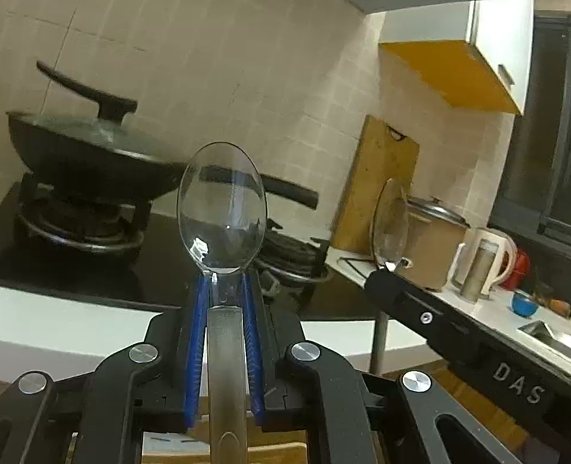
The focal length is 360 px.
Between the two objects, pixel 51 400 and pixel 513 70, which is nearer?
pixel 51 400

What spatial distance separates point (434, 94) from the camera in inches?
51.62

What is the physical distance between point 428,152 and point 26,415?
1.524m

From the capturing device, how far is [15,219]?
0.423 m

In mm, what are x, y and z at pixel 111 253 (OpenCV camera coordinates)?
(-251, 35, 479)

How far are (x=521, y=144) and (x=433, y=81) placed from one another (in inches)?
26.72

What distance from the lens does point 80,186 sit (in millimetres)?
431

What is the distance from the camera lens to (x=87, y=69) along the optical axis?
2.168 feet

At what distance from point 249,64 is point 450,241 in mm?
758

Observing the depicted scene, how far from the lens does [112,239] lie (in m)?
0.504

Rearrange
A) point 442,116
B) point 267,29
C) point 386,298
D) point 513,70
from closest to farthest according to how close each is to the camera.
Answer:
point 386,298, point 267,29, point 513,70, point 442,116

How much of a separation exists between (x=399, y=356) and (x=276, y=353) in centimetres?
54.0

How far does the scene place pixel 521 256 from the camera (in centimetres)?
128.9

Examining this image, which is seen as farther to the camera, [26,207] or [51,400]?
[26,207]

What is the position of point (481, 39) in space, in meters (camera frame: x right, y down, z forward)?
(0.596, -0.524, 0.819)

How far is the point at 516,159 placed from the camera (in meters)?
1.498

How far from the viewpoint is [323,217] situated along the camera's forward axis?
1176 millimetres

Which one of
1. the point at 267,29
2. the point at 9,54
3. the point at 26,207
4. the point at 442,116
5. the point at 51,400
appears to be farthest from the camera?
the point at 442,116

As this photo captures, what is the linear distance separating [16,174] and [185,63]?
0.491m

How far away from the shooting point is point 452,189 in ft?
4.530

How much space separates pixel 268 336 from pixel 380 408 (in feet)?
0.115

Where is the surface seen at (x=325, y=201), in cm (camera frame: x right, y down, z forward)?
(13.1, -9.7, 115.9)
